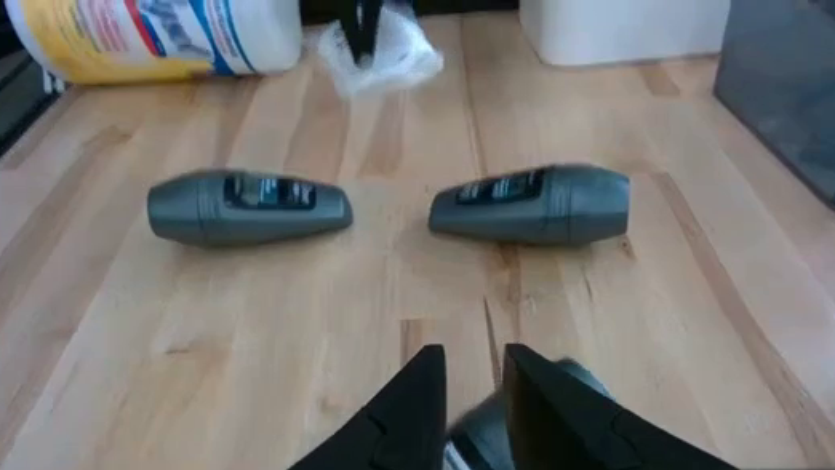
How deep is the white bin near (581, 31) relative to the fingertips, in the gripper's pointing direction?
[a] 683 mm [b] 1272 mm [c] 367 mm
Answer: c
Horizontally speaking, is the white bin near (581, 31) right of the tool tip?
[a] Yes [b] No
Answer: a
